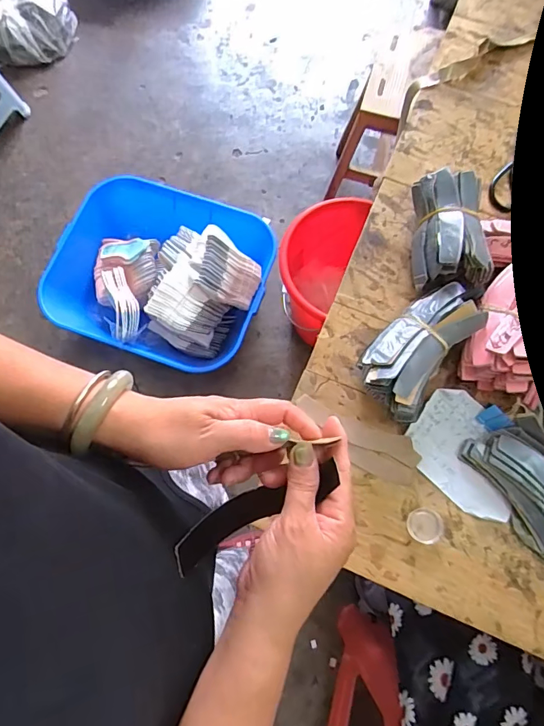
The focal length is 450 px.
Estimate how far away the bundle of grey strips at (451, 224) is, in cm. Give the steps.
Edges: (442, 168), (442, 285)
Actual span ≈ 17.6 cm
Span in the image = 285 − 168 = 117 px
Distance = focal length × actual span ÷ span in the image = 450 × 17.6 ÷ 117 = 67.7 cm
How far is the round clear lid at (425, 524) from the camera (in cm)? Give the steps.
Edges: (405, 526), (444, 526)
Actual span ≈ 5.2 cm
Span in the image = 444 − 405 = 39 px
Distance = focal length × actual span ÷ span in the image = 450 × 5.2 ÷ 39 = 60.0 cm
